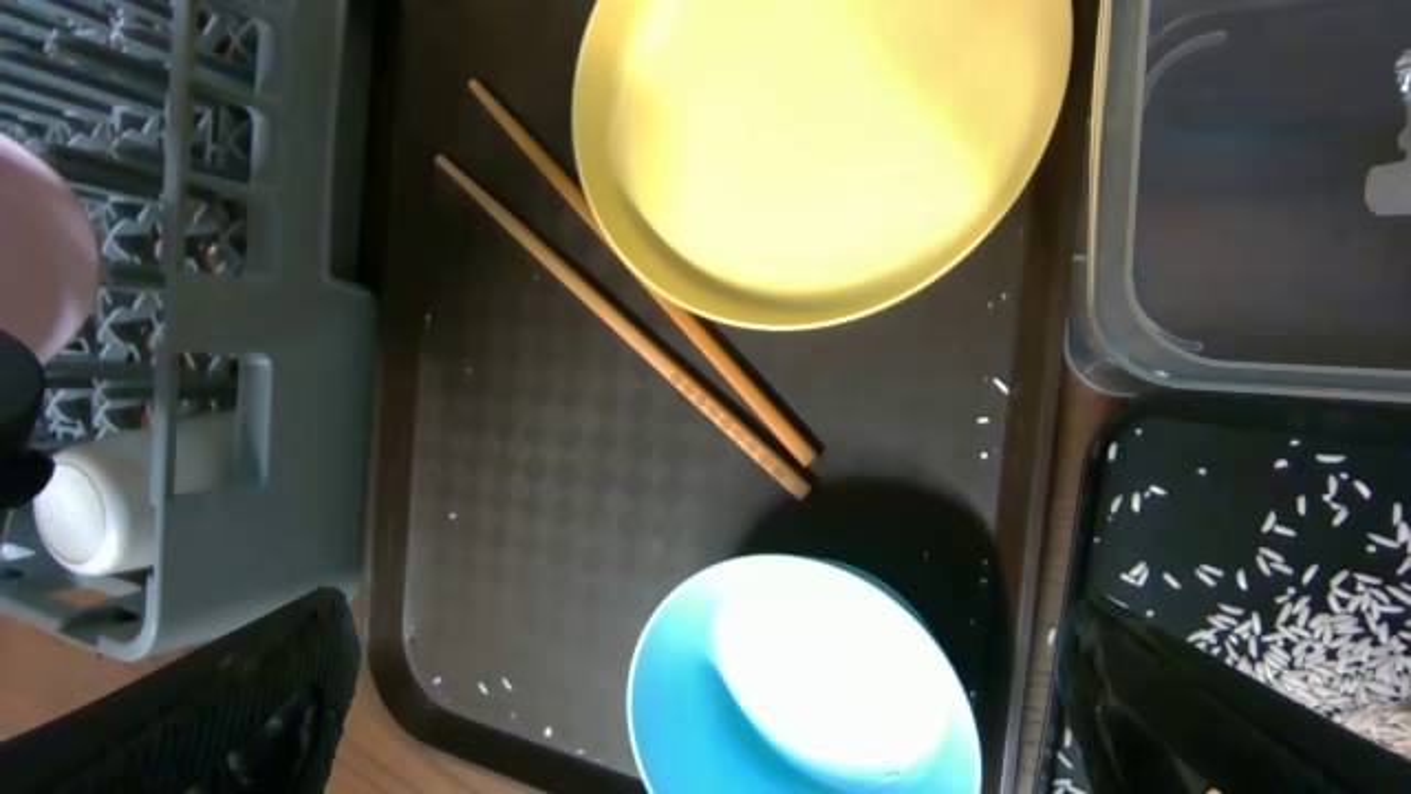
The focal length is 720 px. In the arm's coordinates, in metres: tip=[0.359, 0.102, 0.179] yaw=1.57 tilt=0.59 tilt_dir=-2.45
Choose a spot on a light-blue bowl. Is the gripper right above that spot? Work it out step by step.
Light-blue bowl: at (796, 693)
Spot straight below the gripper: (898, 495)
Offset right in the picture ≈ -0.038 m
Offset up in the picture ≈ -0.079 m
Picture right, in the arm's axes = (cos(yaw), sin(yaw)) = (cos(1.57), sin(1.57)) = (0.001, 1.000)
Picture up, in the arm's axes = (-sin(yaw), cos(yaw)) = (-1.000, 0.001)
Move = offset right × picture right + offset up × picture up = -0.038 × (0.001, 1.000) + (-0.079) × (-1.000, 0.001) = (0.079, -0.038) m
New position = tip + move = (0.359, 0.102) + (0.079, -0.038) = (0.438, 0.064) m
Length of the move = √(0.079² + (-0.038)²) = 0.088 m
Lined up (within 0.02 m)? 0.088 ≥ 0.02, so no
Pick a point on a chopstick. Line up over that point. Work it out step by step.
Chopstick: at (625, 327)
Spot straight below the gripper: (898, 495)
Offset right in the picture ≈ -0.113 m
Offset up in the picture ≈ 0.066 m
Picture right, in the arm's axes = (cos(yaw), sin(yaw)) = (cos(1.57), sin(1.57)) = (0.001, 1.000)
Picture up, in the arm's axes = (-sin(yaw), cos(yaw)) = (-1.000, 0.001)
Move = offset right × picture right + offset up × picture up = -0.113 × (0.001, 1.000) + 0.066 × (-1.000, 0.001) = (-0.066, -0.113) m
New position = tip + move = (0.359, 0.102) + (-0.066, -0.113) = (0.293, -0.011) m
Length of the move = √((-0.066)² + (-0.113)²) = 0.131 m
Lined up already (within 0.02 m)? 0.131 ≥ 0.02, so no
